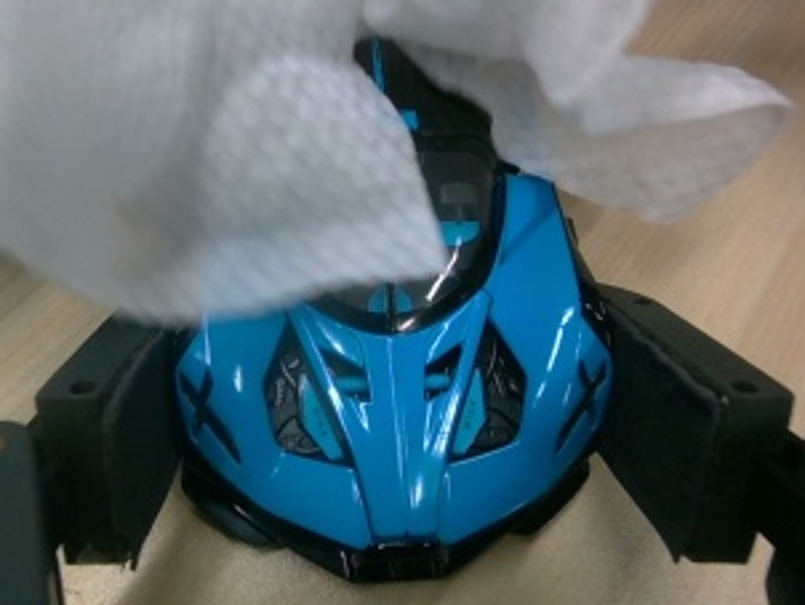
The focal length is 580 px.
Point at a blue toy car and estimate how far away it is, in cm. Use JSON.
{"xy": [393, 406], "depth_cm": 8.4}
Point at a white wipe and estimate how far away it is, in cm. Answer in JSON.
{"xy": [134, 113], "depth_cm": 7.5}
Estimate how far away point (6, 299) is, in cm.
11.4
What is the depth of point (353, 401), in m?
0.08
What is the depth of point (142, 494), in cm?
6.6
